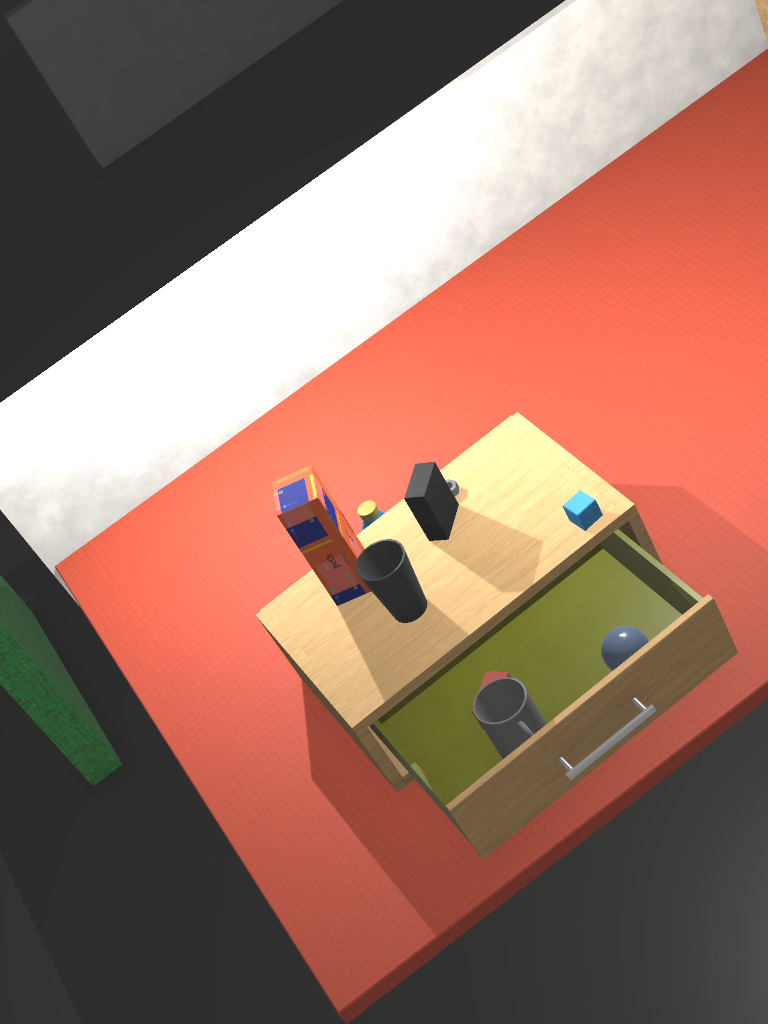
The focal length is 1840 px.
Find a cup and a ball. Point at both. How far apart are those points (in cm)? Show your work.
Cup: pixel (392, 579), depth ≈ 247.5 cm
Ball: pixel (621, 645), depth ≈ 246.5 cm
Gap across the image ≈ 31.9 cm
Depth gap = 247.5 - 246.5 = 1.0 cm
Straight-line distance = √(gap across the image² + depth gap²) = √(31.9² + 1.0²) = 31.9 cm
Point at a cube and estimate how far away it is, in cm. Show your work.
Pixel: (582, 510)
Edges: (572, 498), (593, 522)
Span in the image = √((593 - 572)² + (522 - 498)²) = 32 px
True span ≈ 4.4 cm
Depth = focal length · true span / span in the image = 1840 · 4.4 / 32 = 253.0 cm
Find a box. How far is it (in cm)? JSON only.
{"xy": [320, 532], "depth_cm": 252.9}
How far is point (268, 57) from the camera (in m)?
5.421
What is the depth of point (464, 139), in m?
3.174
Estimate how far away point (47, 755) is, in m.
3.810
